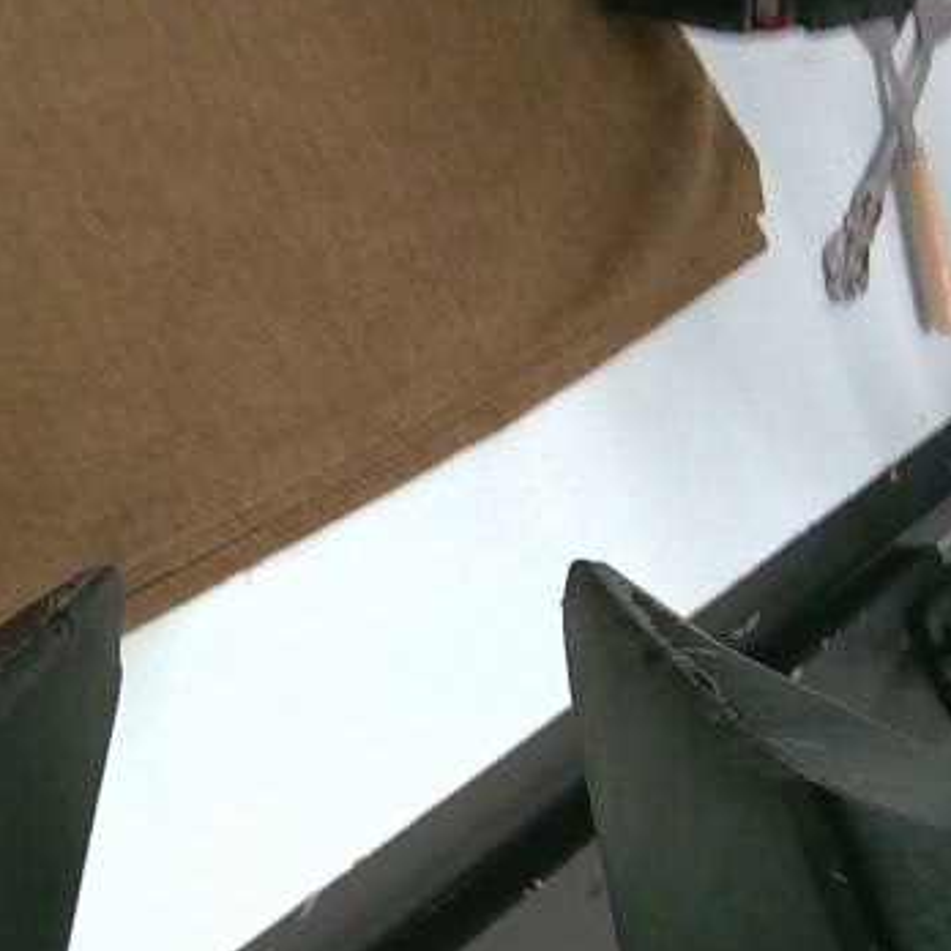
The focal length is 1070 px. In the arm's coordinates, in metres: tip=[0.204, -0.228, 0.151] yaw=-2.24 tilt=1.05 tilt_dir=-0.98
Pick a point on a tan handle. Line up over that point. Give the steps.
Tan handle: at (935, 277)
Spot straight below the gripper: (81, 560)
Offset right in the picture ≈ 0.348 m
Offset up in the picture ≈ 0.112 m
Picture right, in the arm's axes = (cos(yaw), sin(yaw)) = (cos(-2.24), sin(-2.24)) = (-0.620, -0.784)
Picture up, in the arm's axes = (-sin(yaw), cos(yaw)) = (0.784, -0.620)
Move = offset right * picture right + offset up * picture up = 0.348 * (-0.620, -0.784) + 0.112 * (0.784, -0.620) = (-0.128, -0.342) m
New position = tip + move = (0.204, -0.228) + (-0.128, -0.342) = (0.076, -0.570) m
Length of the move = sqrt((-0.128)^2 + (-0.342)^2) = 0.365 m
Already lined up (within 0.02 m)? 0.365 >= 0.02, so no
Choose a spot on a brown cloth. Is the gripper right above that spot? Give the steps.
Brown cloth: at (1, 192)
Spot straight below the gripper: (81, 560)
Offset right in the picture ≈ -0.023 m
Offset up in the picture ≈ 0.093 m
Picture right, in the arm's axes = (cos(yaw), sin(yaw)) = (cos(-2.24), sin(-2.24)) = (-0.620, -0.784)
Picture up, in the arm's axes = (-sin(yaw), cos(yaw)) = (0.784, -0.620)
Move = offset right * picture right + offset up * picture up = -0.023 * (-0.620, -0.784) + 0.093 * (0.784, -0.620) = (0.087, -0.040) m
New position = tip + move = (0.204, -0.228) + (0.087, -0.040) = (0.291, -0.268) m
Length of the move = sqrt(0.087^2 + (-0.040)^2) = 0.096 m
Lined up (within 0.02 m)? 0.096 >= 0.02, so no
